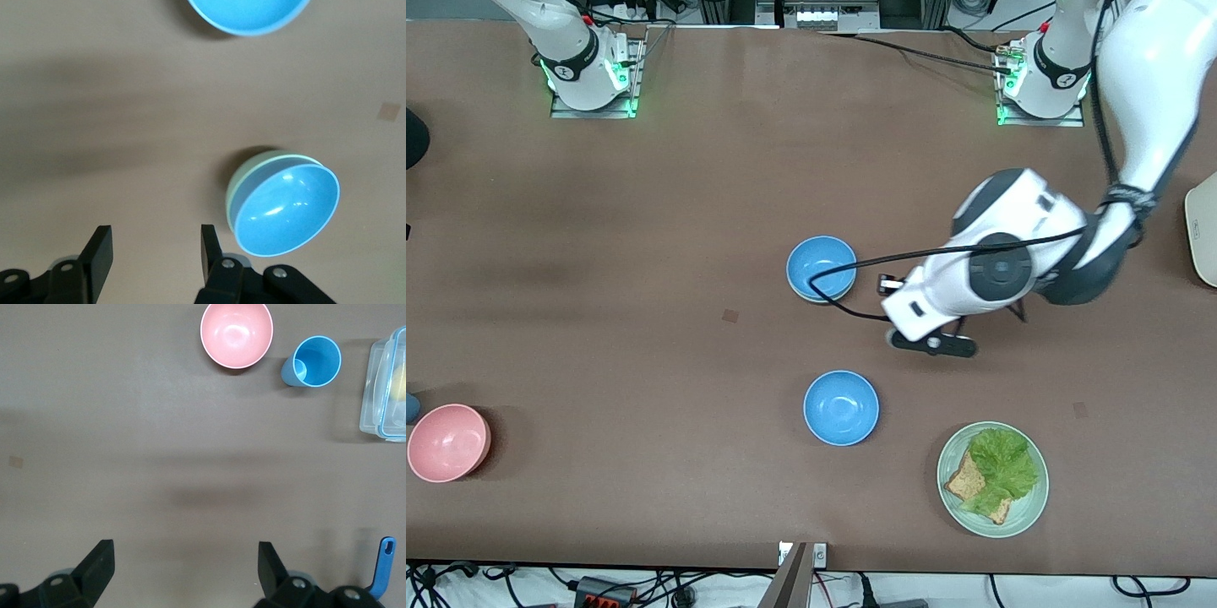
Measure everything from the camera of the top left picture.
Should the hand be moved left or right to match up with the green bowl near x=243, y=178? -> right
In the approach direction, what's the distance between the fingertips and the green bowl near x=243, y=178 (centimeters)? Leave out the unit. -> 16
